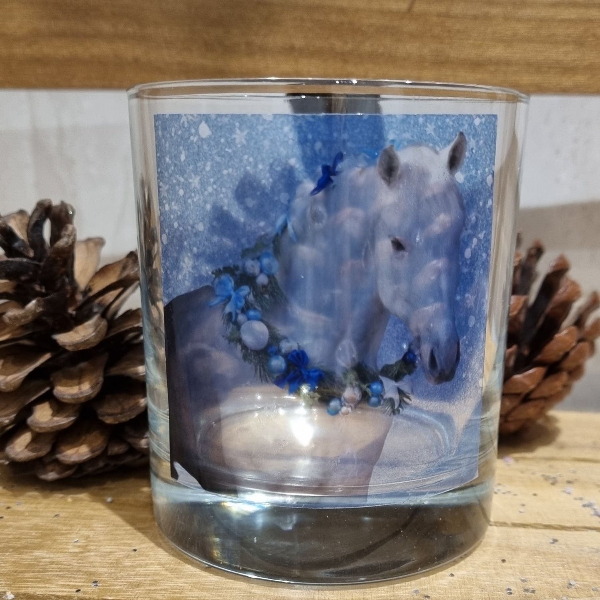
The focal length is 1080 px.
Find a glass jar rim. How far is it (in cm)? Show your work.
Position in the image: (322, 89)
Edge pixels: (130, 89), (526, 95)
Size in the image = sqrt((526 - 130)**2 + (95 - 89)**2) = 396 px
Physical size ~ 7.7 cm
Depth = focal length * physical size / size in the image = 1080 * 7.7 / 396 = 21.0 cm
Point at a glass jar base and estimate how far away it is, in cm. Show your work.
Position in the image: (323, 535)
Edge pixels: (162, 530), (481, 537)
Size in the image = sqrt((481 - 162)**2 + (537 - 530)**2) = 319 px
Physical size ~ 6.6 cm
Depth = focal length * physical size / size in the image = 1080 * 6.6 / 319 = 22.3 cm
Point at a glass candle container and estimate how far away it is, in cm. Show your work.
Position in the image: (323, 317)
Edge pixels: (319, 583), (327, 83)
Size in the image = sqrt((327 - 319)**2 + (583 - 83)**2) = 500 px
Physical size ~ 10.1 cm
Depth = focal length * physical size / size in the image = 1080 * 10.1 / 500 = 21.8 cm
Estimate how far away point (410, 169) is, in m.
0.21
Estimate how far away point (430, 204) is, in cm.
21.1
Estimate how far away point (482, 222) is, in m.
0.22
